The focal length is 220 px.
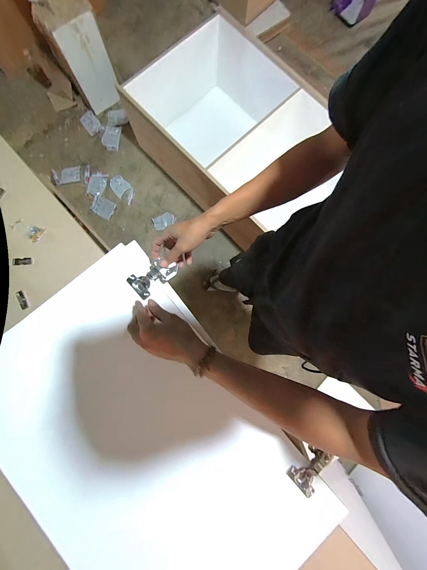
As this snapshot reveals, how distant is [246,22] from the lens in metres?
1.658

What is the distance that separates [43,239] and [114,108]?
1.891 metres

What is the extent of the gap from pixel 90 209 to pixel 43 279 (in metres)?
1.285

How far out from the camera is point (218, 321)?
4.872 ft

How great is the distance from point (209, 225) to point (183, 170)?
42.03 inches

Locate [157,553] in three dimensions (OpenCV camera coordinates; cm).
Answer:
(-11.6, 55.5, 44.6)

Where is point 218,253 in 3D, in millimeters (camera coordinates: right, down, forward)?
(38, -215, 1481)

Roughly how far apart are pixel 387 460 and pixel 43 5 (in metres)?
2.307

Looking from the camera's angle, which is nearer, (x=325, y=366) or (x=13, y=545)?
(x=325, y=366)

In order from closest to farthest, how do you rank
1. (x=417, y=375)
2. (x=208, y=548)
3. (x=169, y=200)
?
(x=417, y=375), (x=208, y=548), (x=169, y=200)

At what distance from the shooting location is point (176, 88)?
1447 mm

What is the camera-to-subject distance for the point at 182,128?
1691 mm

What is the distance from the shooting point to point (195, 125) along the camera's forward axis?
67.46 inches

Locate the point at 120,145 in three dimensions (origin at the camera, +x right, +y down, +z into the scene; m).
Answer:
(-0.727, -1.085, 1.679)

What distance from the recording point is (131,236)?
5.033ft

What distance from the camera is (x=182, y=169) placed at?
4.219 feet

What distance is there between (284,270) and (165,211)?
1.326 metres

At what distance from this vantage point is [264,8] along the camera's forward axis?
1.634m

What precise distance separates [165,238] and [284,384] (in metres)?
0.343

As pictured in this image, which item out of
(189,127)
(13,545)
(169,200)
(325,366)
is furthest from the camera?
(189,127)

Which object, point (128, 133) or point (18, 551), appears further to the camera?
point (128, 133)

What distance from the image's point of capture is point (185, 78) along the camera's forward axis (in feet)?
4.664
